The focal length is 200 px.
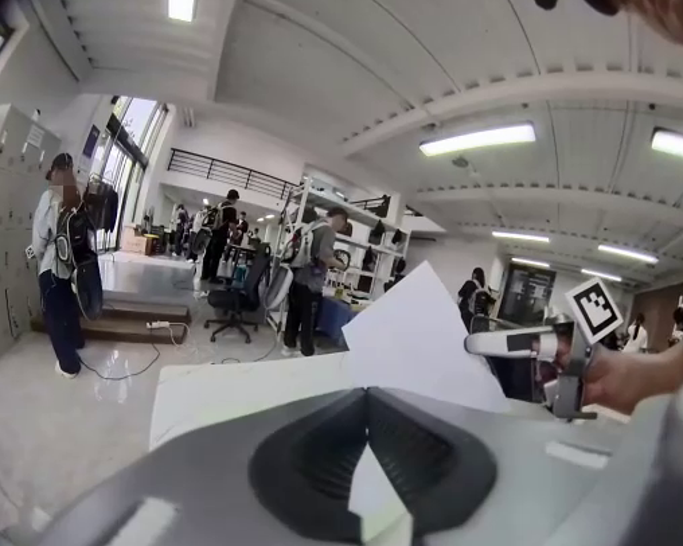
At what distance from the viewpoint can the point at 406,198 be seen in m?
3.919

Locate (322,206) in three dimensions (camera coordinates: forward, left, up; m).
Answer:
(2.863, 0.285, 0.959)

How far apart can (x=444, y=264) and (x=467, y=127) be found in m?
3.895

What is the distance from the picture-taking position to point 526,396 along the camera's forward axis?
166 mm

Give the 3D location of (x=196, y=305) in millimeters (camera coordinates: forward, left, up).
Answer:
(2320, 1877, -394)

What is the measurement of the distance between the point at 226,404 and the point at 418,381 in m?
0.438

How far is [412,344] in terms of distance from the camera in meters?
0.238

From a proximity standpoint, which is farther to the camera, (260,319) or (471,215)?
(471,215)

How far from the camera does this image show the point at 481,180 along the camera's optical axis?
2604 millimetres

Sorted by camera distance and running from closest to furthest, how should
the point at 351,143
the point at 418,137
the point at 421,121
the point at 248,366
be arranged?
1. the point at 248,366
2. the point at 421,121
3. the point at 418,137
4. the point at 351,143

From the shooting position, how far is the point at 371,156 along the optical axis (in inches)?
121.92

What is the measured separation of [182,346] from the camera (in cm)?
165.0

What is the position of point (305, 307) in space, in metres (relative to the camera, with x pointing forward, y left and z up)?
(1.976, 0.356, -0.337)

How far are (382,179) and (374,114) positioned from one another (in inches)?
57.85

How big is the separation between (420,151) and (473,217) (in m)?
2.632

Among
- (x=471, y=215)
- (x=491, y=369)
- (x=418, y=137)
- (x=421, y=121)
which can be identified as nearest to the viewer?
(x=491, y=369)

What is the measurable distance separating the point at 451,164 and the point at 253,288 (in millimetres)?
3212

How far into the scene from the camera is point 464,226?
4.752 metres

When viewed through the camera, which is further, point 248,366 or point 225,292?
point 225,292

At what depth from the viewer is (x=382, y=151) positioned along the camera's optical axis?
284.4cm

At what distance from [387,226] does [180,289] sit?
3.346 m

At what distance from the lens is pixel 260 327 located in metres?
2.584

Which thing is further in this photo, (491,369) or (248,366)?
(248,366)
